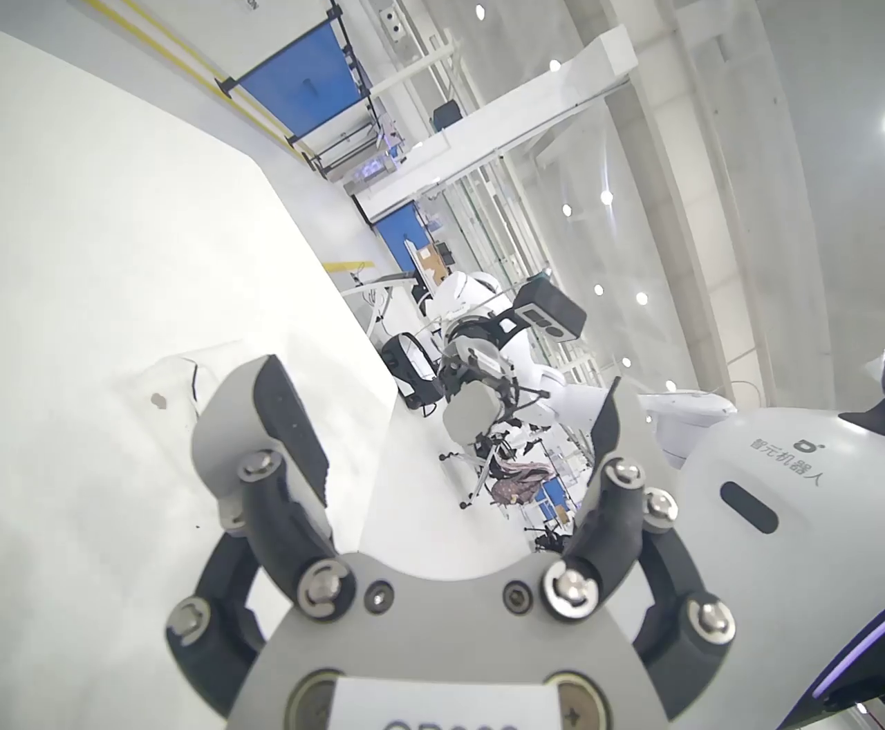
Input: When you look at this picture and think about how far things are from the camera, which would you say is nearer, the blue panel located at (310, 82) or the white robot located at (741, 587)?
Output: white robot
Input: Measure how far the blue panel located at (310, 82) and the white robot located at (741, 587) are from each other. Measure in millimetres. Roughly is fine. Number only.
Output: 4331
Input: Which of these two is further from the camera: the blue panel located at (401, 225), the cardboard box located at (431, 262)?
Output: blue panel
